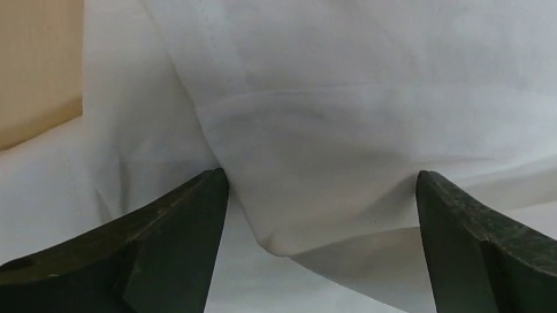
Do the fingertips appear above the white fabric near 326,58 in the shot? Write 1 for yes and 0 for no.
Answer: 0
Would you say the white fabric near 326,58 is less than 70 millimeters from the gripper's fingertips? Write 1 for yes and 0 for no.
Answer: 1
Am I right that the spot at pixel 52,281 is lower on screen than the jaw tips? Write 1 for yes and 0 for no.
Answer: 1
